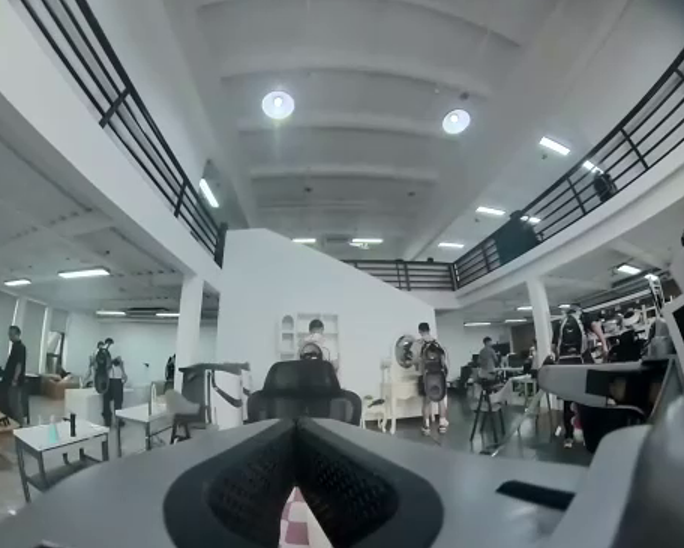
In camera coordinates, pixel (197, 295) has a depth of 9.2 feet.
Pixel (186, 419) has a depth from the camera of 5.3 feet.
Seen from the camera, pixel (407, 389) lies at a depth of 11.0 feet.
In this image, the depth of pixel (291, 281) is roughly 13.0 feet.
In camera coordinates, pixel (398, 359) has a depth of 12.3 feet.
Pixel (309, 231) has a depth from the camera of 29.1 feet.
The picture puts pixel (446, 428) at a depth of 9.6 feet.
